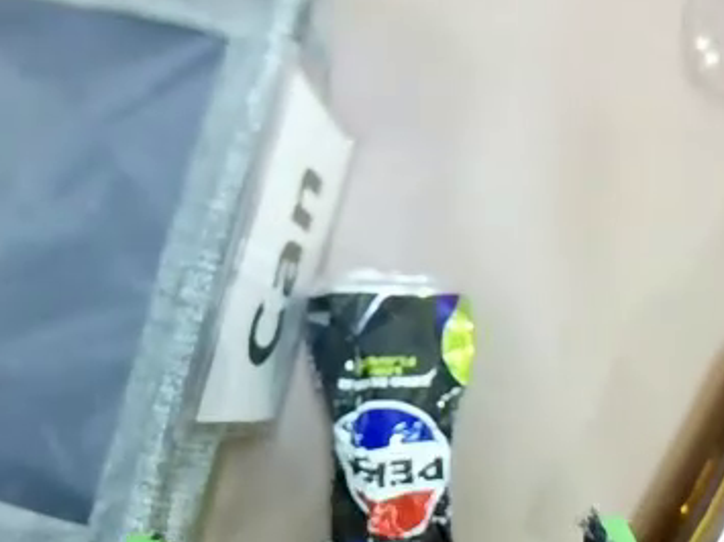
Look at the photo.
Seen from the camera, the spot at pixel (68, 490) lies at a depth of 271 millimetres.
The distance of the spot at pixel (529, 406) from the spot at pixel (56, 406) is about 192 millimetres.
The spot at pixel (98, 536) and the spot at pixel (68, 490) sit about 23 millimetres from each other.
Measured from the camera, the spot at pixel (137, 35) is 286 millimetres away.
